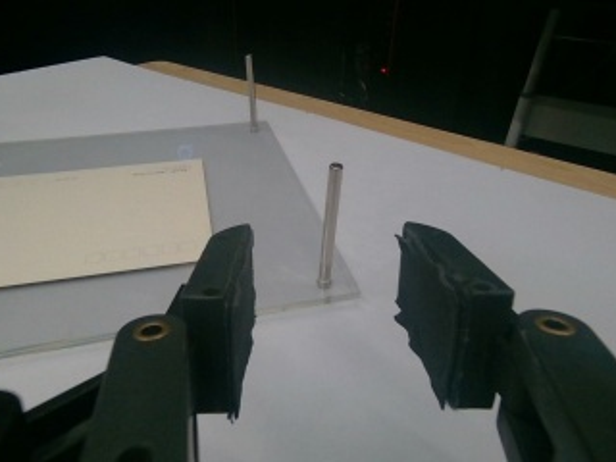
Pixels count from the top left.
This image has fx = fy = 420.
Quick one: depth of the spot at [289, 201]?
A. 0.142 m
B. 0.293 m

B

I'd like the distance from the camera to the spot at [464, 220].
A. 0.283 m
B. 1.452 m
C. 0.842 m
D. 0.488 m

A

What is the direct line distance between the spot at [464, 220] and the spot at [303, 283]?
A. 0.128 m
B. 0.207 m

A

Which of the spot at [178, 158] and the spot at [541, 280] is at the greater distance from the camera?
A. the spot at [178, 158]
B. the spot at [541, 280]

A

How much distance separates the camera from the spot at [389, 102]?
A. 4.224 m
B. 2.044 m
C. 8.728 m

B

Given the spot at [303, 283] and the spot at [534, 79], return the one closer to the camera.
A. the spot at [303, 283]
B. the spot at [534, 79]

A

How far is it from the spot at [389, 102] over to the spot at [541, 280]?
A. 9.118 m
B. 4.205 m
C. 19.770 m
D. 1.940 m

D

